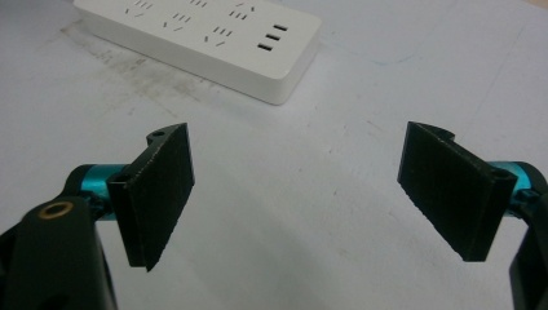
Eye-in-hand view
**Give the depth of pixel (73, 58) relative to the camera. A rough figure will do.**
Roughly 258 millimetres.

**Give the depth of pixel (458, 278) relative to the camera. A rough figure will do.**
Roughly 165 millimetres.

**Give the depth of pixel (181, 93) relative to the camera. A rough figure will do.**
Roughly 237 millimetres.

**Give the depth of pixel (515, 21) relative to the camera. A rough figure will do.**
Roughly 285 millimetres.

**Give the depth of pixel (13, 220) relative to the camera. A rough figure will do.**
Roughly 180 millimetres.

**Give the depth of pixel (34, 156) relative to the camera. A rough figure will do.**
Roughly 204 millimetres.

